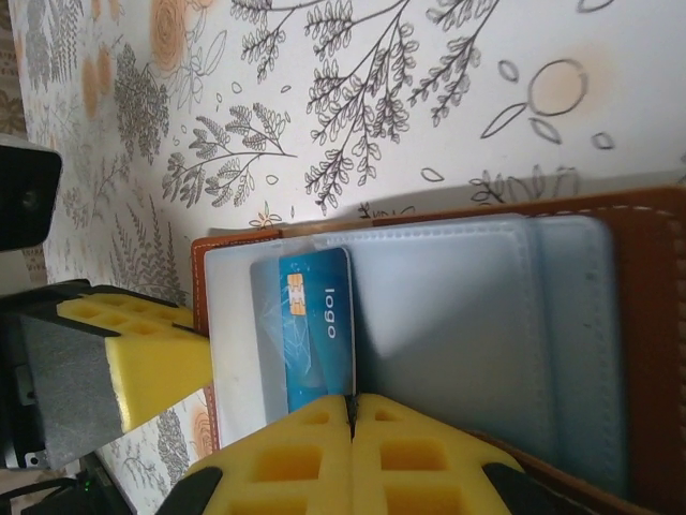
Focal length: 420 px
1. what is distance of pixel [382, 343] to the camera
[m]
0.093
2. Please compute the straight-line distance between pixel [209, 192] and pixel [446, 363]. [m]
0.122
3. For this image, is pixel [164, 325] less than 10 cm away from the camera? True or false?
false
